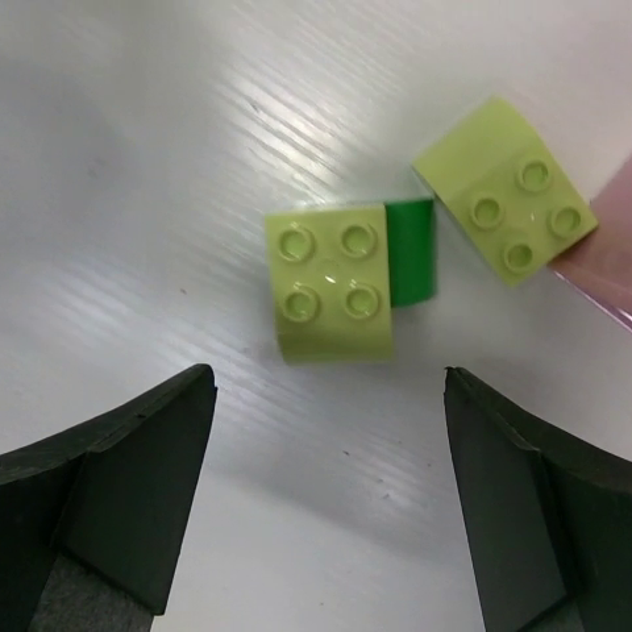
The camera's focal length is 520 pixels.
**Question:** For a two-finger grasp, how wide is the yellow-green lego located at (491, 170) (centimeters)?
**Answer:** 3.0 centimeters

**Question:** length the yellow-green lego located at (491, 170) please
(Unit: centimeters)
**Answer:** 4.7 centimeters

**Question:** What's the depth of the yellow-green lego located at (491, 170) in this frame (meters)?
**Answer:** 0.143 meters

